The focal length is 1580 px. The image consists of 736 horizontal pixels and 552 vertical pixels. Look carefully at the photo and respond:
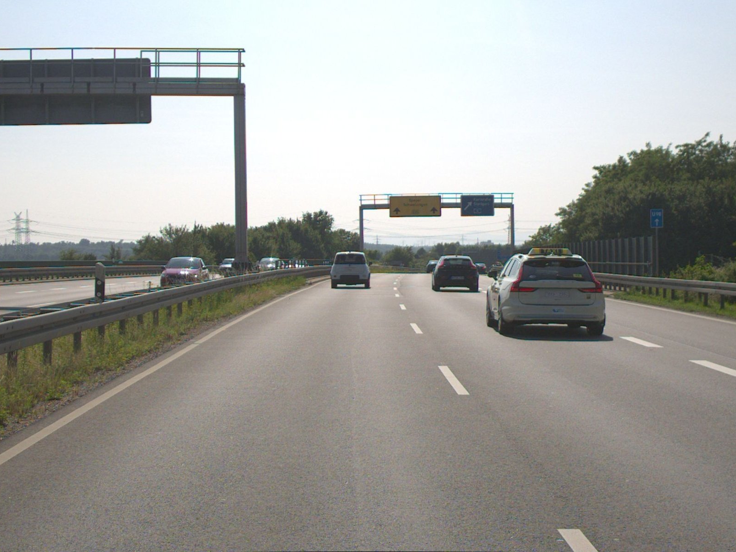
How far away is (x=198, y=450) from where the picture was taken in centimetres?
1195

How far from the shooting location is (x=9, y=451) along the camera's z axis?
468 inches

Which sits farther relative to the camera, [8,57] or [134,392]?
[8,57]

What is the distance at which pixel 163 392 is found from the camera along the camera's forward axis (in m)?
16.7

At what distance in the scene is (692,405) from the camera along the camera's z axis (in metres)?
16.1

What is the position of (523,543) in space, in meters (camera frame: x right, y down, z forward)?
(0.83, 1.42, 8.45)

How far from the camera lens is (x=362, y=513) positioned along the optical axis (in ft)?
30.8

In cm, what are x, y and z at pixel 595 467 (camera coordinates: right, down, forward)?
(162, 136, 1126)

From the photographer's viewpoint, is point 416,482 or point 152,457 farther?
point 152,457

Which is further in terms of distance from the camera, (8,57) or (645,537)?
(8,57)

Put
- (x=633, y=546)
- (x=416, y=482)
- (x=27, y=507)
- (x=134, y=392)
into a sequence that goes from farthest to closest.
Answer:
(x=134, y=392) → (x=416, y=482) → (x=27, y=507) → (x=633, y=546)

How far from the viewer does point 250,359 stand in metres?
21.8

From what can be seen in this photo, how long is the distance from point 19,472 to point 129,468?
0.77 meters

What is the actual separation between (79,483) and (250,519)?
1.79 m

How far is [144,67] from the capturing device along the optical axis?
51619mm

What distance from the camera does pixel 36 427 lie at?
13633mm

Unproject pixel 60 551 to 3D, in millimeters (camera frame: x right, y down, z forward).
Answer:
(-1547, 1381, 7951)

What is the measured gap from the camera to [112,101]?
5167 centimetres

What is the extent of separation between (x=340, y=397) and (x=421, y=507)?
23.1 feet

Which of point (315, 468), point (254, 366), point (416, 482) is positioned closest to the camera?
point (416, 482)

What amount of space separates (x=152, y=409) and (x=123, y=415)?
22.1 inches

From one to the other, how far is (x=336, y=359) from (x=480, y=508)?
12.7 meters

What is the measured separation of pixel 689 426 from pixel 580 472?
336cm
